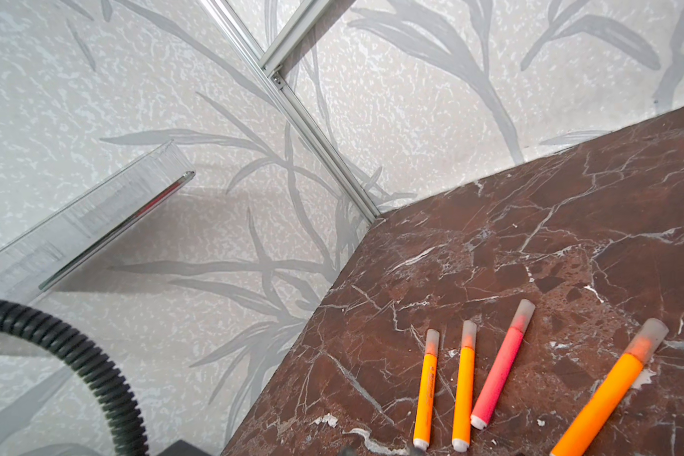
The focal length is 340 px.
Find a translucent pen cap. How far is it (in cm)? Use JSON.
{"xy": [651, 335], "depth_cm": 25.8}
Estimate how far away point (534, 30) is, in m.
0.479
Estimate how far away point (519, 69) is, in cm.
52.0
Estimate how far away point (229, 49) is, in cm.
69.5
